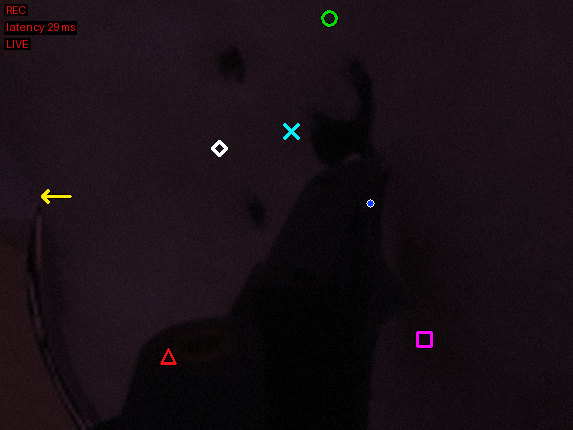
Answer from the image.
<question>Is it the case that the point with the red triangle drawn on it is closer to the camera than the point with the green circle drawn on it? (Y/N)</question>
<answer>Y.</answer>
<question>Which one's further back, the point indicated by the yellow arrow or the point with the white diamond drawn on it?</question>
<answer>The point indicated by the yellow arrow.</answer>
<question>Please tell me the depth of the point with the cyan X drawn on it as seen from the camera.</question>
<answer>Approximately 0.123 m.</answer>
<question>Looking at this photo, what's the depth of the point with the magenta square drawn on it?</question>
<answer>Approximately 0.092 m.</answer>
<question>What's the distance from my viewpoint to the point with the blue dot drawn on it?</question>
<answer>Approximately 0.088 m.</answer>
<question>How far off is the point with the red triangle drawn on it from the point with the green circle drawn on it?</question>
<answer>Approximately 0.061 m.</answer>
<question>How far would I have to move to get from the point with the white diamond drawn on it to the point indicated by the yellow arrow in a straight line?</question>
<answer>Approximately 0.050 m.</answer>
